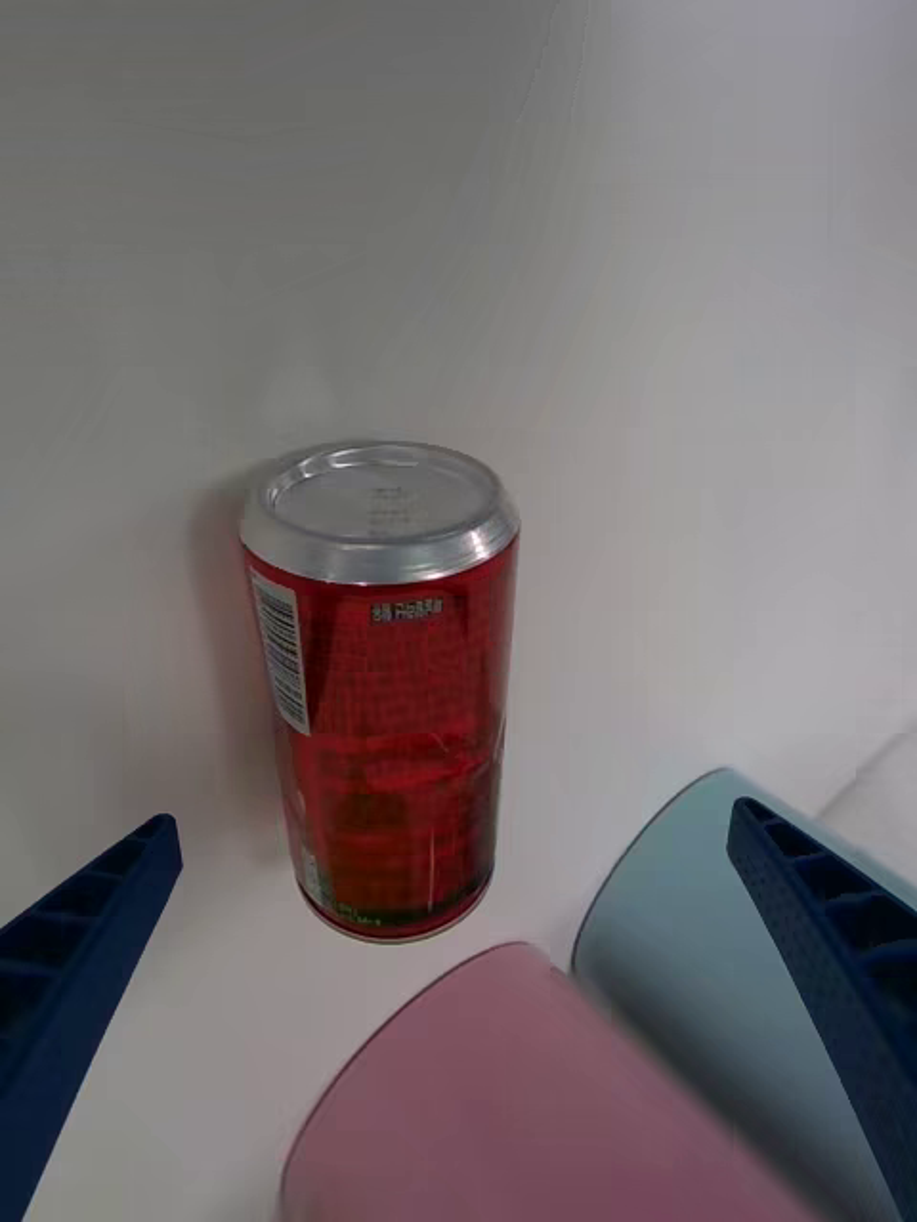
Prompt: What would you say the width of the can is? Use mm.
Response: roughly 47 mm

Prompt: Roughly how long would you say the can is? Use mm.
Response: roughly 111 mm

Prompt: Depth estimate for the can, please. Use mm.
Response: roughly 132 mm

